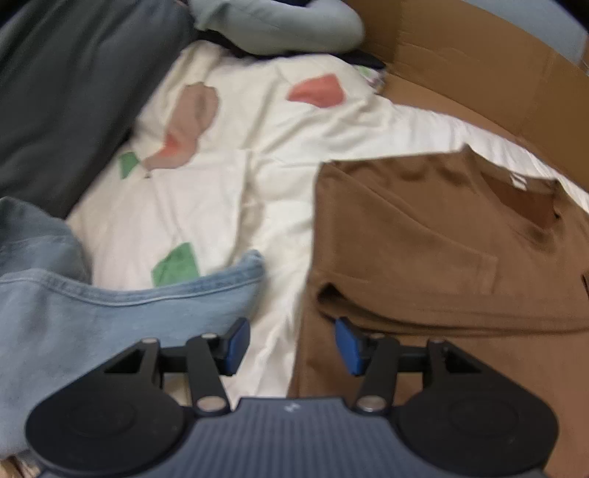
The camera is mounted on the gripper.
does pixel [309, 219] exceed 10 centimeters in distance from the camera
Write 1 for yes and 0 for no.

1

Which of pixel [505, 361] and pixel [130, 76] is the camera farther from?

Pixel [130, 76].

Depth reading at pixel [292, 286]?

23.7 centimeters.

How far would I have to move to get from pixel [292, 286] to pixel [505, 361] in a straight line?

22.6 centimeters.

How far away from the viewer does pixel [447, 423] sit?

4.9 centimeters.

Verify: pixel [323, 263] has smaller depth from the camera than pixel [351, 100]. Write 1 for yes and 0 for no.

1

